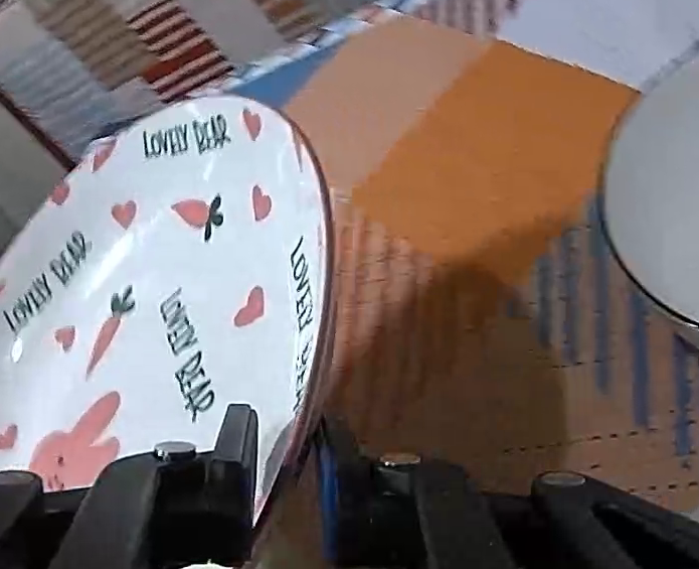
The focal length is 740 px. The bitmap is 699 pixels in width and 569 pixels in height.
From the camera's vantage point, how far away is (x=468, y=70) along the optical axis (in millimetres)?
400

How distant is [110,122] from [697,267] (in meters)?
1.575

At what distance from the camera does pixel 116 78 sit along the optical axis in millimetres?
1514

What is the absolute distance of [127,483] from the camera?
3.52 inches

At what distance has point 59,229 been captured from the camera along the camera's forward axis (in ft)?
0.807

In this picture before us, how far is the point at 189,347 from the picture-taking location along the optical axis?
19.6 cm

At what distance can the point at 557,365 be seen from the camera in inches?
10.63

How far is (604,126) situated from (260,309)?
210 mm

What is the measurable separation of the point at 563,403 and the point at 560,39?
20.5cm

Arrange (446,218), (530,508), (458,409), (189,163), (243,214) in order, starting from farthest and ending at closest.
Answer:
(446,218), (458,409), (189,163), (243,214), (530,508)

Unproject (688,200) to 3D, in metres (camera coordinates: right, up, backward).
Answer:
(0.118, 0.028, -0.240)

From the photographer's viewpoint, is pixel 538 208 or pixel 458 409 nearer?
pixel 458 409

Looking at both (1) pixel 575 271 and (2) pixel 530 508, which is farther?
(1) pixel 575 271

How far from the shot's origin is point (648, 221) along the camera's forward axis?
0.229 metres

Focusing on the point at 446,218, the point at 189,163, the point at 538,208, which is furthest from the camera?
the point at 446,218

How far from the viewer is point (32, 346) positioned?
0.243 meters

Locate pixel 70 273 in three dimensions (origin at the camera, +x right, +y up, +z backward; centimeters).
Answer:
(-9.5, 0.3, -24.4)

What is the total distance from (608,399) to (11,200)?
1.980 m

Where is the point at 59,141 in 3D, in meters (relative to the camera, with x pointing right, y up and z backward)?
(-0.696, 0.345, -1.698)

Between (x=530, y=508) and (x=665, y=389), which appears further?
(x=665, y=389)

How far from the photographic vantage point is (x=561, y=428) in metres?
0.255

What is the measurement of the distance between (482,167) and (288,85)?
0.671 ft

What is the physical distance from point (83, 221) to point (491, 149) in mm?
199
